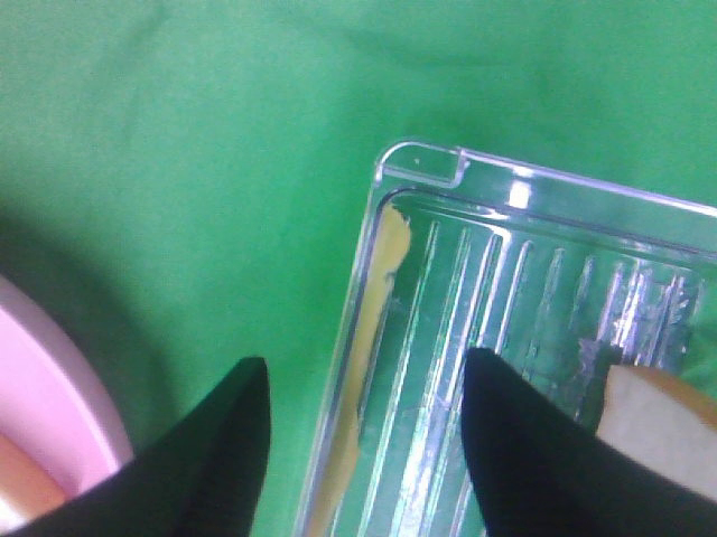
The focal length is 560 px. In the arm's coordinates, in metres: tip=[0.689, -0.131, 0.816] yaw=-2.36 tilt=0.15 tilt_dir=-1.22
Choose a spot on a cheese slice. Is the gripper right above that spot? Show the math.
Cheese slice: pixel (30, 492)
Spot straight below the gripper: (340, 292)
Offset right in the picture ≈ -0.095 m
Offset up in the picture ≈ -0.056 m
Picture right, in the arm's axes = (cos(yaw), sin(yaw)) = (cos(-2.36), sin(-2.36)) = (-0.710, -0.704)
Picture up, in the arm's axes = (-sin(yaw), cos(yaw)) = (0.704, -0.710)
Move = offset right · picture right + offset up · picture up = -0.095 · (-0.710, -0.704) + (-0.056) · (0.704, -0.710) = (0.028, 0.107) m
Goal = tip + move = (0.689, -0.131) + (0.028, 0.107) = (0.717, -0.024) m
Length of the move = √(0.028² + 0.107²) = 0.111 m
Lined up (within 0.02 m)? 0.111 ≥ 0.02, so no
